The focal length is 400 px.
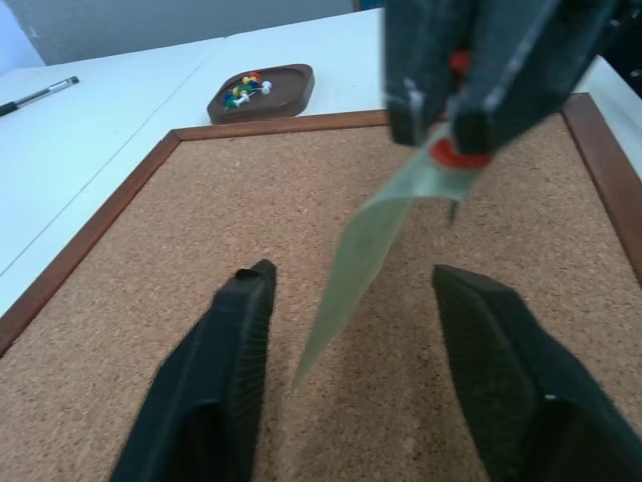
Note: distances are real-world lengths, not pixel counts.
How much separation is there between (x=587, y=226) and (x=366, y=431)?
124mm

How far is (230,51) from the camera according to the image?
1.623 feet

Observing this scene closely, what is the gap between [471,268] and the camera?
0.16m

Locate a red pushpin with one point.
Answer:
[458, 156]

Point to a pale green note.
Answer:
(371,232)

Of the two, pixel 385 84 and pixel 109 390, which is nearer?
pixel 385 84

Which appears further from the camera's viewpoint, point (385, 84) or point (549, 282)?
point (549, 282)

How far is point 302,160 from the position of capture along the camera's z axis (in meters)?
0.24

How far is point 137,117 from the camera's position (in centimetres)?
39.4

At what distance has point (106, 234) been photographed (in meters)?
0.23

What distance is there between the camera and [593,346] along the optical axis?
0.415 ft

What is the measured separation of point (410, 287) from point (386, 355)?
32mm

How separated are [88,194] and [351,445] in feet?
0.91

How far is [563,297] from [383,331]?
0.07m

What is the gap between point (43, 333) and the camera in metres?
0.18

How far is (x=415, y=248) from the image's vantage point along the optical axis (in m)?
0.17

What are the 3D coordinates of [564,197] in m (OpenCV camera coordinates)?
(0.111, -0.021, 0.178)

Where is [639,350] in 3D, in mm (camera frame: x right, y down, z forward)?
(100, 34, 123)

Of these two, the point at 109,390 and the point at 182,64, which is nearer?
the point at 109,390
